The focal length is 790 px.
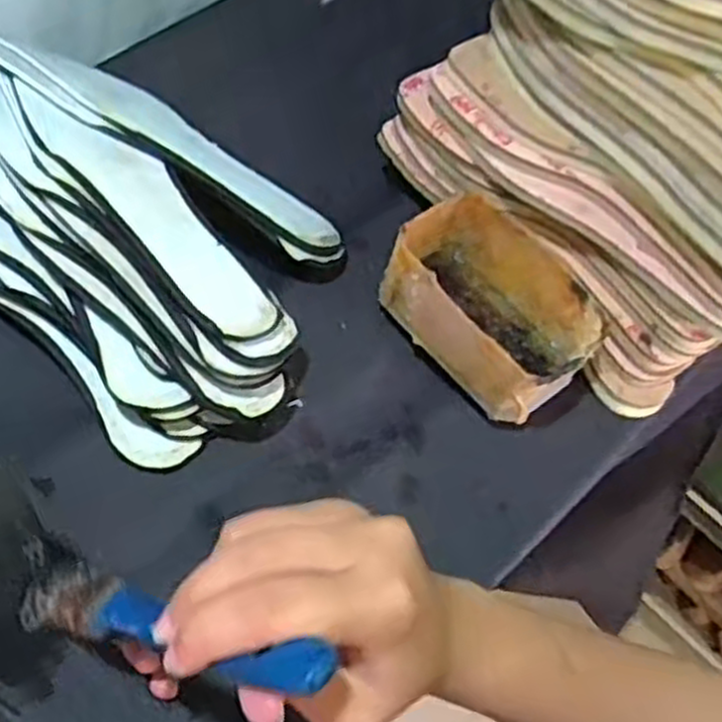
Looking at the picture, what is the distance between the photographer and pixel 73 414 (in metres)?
0.450

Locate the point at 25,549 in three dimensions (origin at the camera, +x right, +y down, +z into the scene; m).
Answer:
(-0.141, 0.079, 0.304)

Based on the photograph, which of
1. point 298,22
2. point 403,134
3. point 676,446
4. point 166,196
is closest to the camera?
point 166,196

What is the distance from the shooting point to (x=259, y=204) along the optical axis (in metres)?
0.518

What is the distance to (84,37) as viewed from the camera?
2.615 ft

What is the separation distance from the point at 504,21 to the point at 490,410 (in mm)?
230

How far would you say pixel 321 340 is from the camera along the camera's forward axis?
51.4cm

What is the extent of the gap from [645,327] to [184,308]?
0.275 metres

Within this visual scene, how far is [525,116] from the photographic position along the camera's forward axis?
0.510 meters

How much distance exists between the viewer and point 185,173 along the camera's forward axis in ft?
1.679

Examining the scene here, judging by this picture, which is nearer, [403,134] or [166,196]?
[166,196]

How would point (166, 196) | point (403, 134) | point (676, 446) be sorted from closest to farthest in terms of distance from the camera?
point (166, 196), point (403, 134), point (676, 446)

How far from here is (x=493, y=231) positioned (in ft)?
1.696

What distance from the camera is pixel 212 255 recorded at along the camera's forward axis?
47.2cm

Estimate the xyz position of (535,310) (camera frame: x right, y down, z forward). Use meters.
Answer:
(0.103, -0.026, 0.525)

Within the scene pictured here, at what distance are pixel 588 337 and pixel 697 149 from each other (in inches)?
4.21

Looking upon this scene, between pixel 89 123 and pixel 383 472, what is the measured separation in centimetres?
29.0

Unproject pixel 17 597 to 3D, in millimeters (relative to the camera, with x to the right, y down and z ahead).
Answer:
(-144, 99, 299)

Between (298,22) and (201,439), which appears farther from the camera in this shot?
(298,22)

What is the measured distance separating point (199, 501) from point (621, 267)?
0.285 m

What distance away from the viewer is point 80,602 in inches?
10.91

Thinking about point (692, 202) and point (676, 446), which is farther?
point (676, 446)

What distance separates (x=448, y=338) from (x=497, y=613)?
211mm
